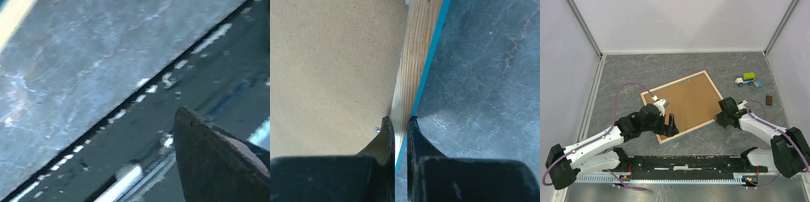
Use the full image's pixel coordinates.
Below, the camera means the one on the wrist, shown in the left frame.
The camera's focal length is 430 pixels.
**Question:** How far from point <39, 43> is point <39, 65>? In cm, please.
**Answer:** 1.4

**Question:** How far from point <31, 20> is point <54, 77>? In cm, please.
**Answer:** 4.1

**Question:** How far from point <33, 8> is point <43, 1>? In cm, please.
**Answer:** 0.8

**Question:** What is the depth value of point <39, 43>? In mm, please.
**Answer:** 261

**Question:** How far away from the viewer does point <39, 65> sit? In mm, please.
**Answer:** 265

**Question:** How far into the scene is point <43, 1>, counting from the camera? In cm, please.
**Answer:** 25.7

